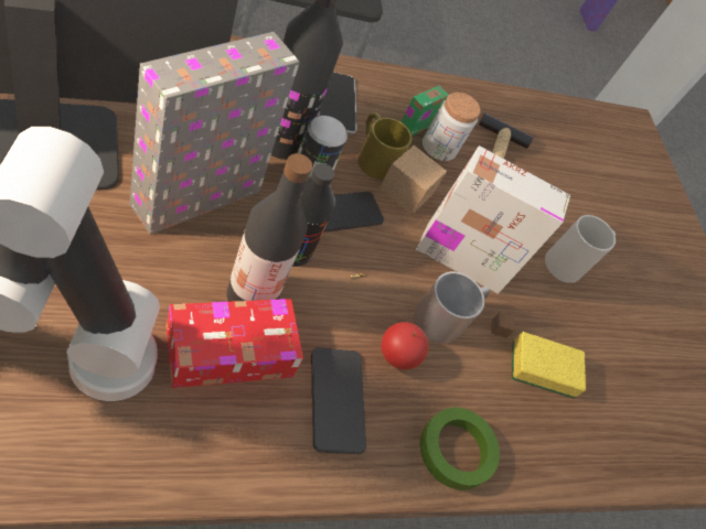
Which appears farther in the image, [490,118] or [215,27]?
[490,118]

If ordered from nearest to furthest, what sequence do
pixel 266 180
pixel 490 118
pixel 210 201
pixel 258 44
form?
1. pixel 258 44
2. pixel 210 201
3. pixel 266 180
4. pixel 490 118

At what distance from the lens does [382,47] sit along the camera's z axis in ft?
9.373

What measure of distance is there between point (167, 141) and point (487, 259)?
1.775ft

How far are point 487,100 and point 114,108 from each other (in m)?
0.754

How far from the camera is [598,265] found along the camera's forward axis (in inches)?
51.40

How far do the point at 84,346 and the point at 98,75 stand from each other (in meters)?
0.407

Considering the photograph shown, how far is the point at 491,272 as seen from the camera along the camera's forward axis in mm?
1161

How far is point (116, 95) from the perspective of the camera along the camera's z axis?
40.08 inches

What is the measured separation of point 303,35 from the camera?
1019mm

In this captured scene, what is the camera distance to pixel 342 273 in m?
1.117

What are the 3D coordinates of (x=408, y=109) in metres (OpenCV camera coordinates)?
(0.104, -0.289, 1.303)

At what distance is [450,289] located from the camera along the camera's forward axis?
1.116m

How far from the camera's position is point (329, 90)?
133.3 centimetres

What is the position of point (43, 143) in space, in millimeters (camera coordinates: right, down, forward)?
(-280, -109, 634)

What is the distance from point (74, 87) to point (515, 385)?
793mm

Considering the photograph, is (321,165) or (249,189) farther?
(249,189)
